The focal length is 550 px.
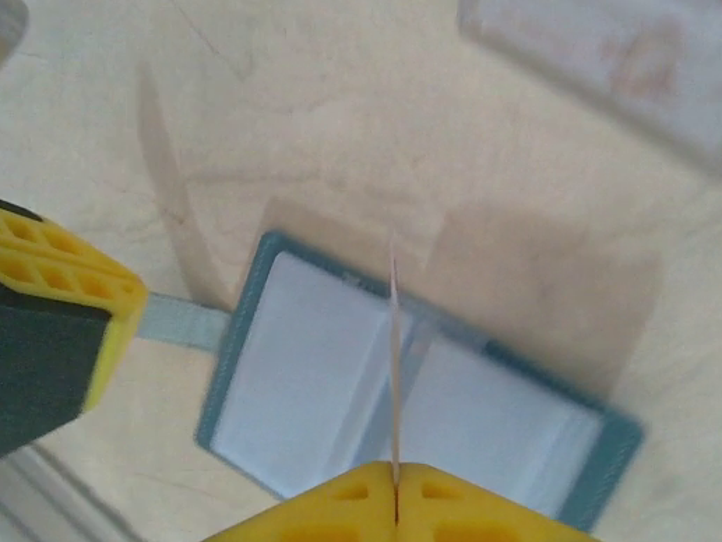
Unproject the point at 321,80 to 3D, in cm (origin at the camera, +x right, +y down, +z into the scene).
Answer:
(-1.5, -7.4, 21.6)

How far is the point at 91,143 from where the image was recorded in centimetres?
26.4

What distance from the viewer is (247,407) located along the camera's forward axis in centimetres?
22.9

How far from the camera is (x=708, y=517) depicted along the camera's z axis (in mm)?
172

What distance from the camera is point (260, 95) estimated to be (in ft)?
0.744

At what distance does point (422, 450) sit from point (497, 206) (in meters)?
0.090

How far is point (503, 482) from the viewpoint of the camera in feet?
0.584

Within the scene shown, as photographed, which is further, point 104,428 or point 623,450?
point 104,428

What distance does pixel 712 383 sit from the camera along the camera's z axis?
16.9 cm

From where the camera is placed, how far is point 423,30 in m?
0.199

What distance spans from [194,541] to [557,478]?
0.175 meters

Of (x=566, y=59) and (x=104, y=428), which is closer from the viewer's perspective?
(x=566, y=59)

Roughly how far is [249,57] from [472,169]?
10.4 centimetres

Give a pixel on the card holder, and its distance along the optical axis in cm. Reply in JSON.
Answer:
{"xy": [303, 370], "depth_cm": 21.7}

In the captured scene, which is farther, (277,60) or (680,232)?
(277,60)

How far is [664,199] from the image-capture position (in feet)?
0.563

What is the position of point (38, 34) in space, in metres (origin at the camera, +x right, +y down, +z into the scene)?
(-0.154, -0.113, 0.272)

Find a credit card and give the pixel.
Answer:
[394, 355]

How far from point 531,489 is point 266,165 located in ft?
0.520
